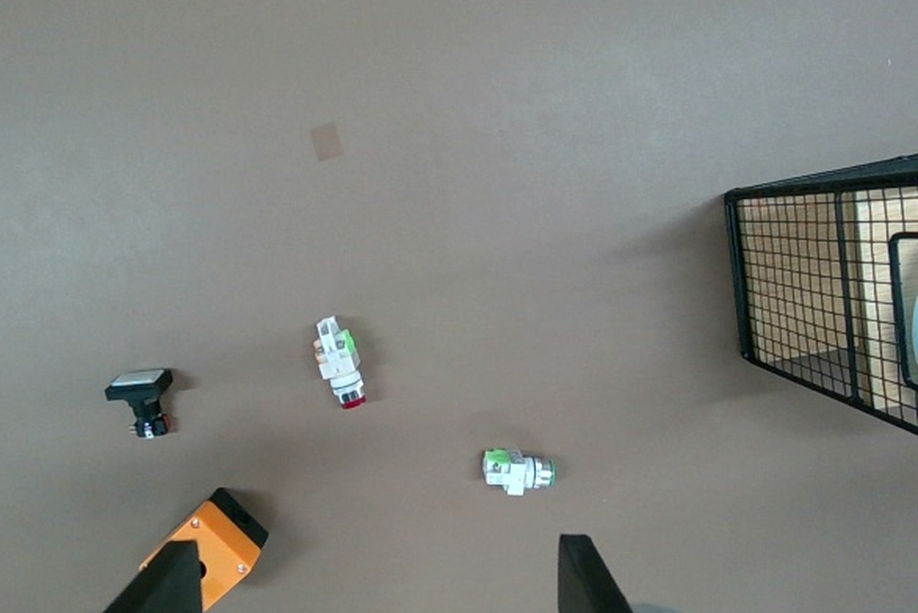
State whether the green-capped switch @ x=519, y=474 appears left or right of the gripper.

right

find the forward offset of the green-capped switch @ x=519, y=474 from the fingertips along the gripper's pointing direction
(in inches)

14.8

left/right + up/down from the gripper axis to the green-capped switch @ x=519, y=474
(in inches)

right: 3.8 / down: 4.3

